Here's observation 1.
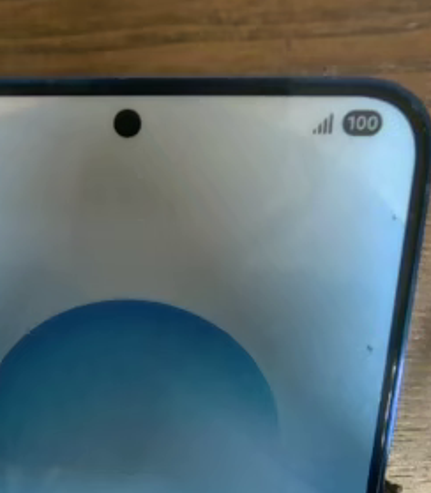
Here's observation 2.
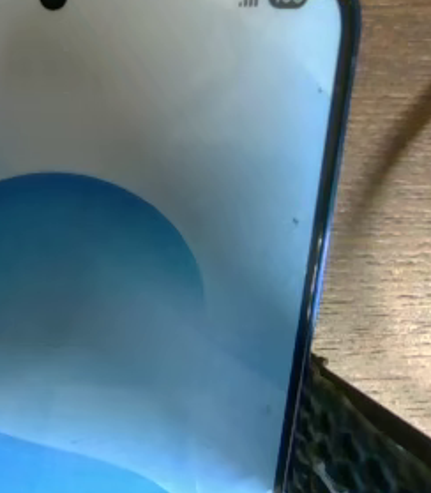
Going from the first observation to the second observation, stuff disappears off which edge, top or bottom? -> top
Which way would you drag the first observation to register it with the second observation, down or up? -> up
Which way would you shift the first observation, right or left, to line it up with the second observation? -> left
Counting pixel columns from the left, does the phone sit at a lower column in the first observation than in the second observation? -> no
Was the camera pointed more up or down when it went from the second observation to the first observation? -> up
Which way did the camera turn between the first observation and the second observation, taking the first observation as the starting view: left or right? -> right
